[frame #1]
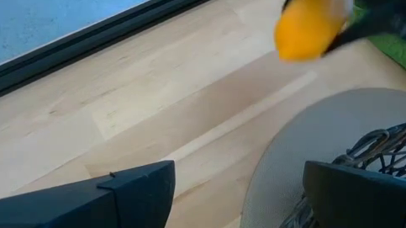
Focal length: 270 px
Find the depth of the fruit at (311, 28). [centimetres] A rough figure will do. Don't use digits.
twenty-one centimetres

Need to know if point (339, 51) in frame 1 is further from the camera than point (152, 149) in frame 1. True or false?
true

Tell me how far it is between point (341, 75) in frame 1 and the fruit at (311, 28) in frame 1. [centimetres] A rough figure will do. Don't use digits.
sixteen centimetres

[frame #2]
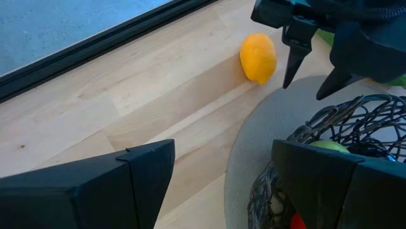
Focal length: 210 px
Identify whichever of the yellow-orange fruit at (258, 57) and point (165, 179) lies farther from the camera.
the yellow-orange fruit at (258, 57)

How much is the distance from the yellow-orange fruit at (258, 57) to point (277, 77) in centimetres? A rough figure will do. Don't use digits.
six centimetres

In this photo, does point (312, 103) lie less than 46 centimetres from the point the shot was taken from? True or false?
true

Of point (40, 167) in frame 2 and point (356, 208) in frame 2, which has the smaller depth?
point (356, 208) in frame 2

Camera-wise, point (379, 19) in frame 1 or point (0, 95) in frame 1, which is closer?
point (379, 19) in frame 1

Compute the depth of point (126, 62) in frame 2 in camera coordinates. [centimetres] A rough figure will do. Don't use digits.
thirty-one centimetres

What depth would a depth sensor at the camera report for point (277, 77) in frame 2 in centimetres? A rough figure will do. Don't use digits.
thirty-three centimetres

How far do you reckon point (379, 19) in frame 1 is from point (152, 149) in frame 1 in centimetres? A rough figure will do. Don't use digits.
twenty-three centimetres

